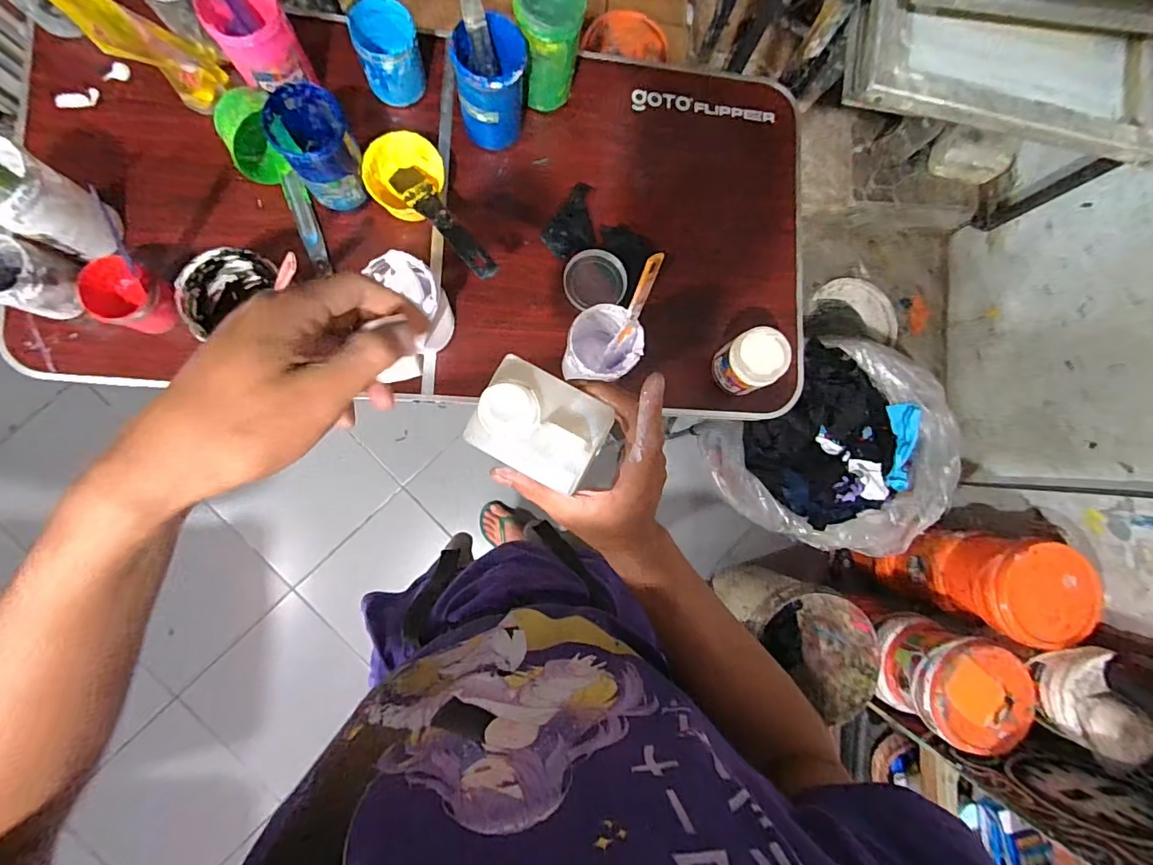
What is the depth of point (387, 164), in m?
0.721
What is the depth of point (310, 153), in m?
0.646
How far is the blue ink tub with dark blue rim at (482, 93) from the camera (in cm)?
73.7
